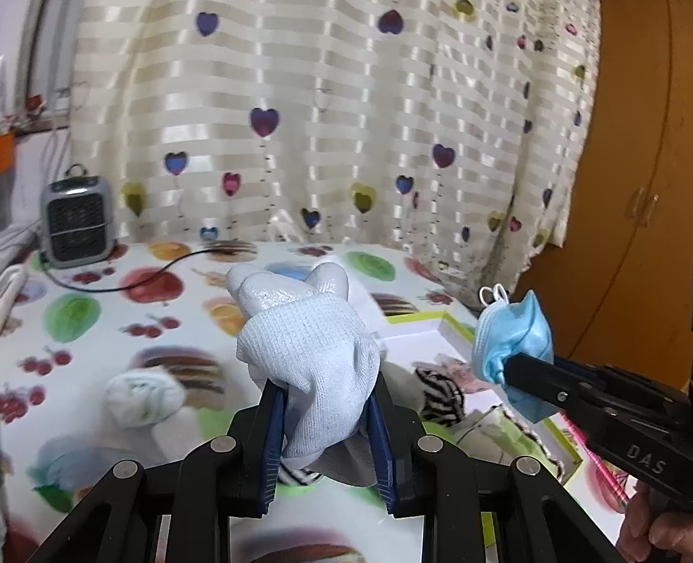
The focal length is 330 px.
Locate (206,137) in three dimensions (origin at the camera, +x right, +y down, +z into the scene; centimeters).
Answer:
(-25.6, -27.3, 53.3)

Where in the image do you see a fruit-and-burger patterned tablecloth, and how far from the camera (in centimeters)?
(72, 318), 29.3 centimeters

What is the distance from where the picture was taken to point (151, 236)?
567mm

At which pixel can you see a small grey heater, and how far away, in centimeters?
(76,222), 34.8 centimeters

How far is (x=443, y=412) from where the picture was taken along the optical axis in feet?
0.91

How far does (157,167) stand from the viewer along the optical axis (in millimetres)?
505

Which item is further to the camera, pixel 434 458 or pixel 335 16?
pixel 335 16

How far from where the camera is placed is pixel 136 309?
0.34 meters

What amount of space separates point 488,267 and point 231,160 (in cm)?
89.1

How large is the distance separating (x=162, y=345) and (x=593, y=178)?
3.850 feet

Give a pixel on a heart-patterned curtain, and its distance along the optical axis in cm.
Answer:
(323, 93), 57.0 cm

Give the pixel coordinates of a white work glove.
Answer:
(307, 340)

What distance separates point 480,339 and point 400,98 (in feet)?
2.06

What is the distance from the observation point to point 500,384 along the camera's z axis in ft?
0.53

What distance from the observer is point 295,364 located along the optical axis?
9.4 centimetres

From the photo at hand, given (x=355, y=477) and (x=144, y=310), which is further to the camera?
(x=144, y=310)

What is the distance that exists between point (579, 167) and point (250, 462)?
117.6 centimetres

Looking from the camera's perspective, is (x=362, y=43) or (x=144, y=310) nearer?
(x=144, y=310)

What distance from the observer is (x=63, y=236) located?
1.113 feet

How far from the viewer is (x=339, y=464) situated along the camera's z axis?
0.356 feet

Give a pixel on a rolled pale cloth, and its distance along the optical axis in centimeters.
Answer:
(143, 394), 20.4 centimeters

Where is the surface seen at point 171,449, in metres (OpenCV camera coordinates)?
(-0.129, 0.125, 0.196)
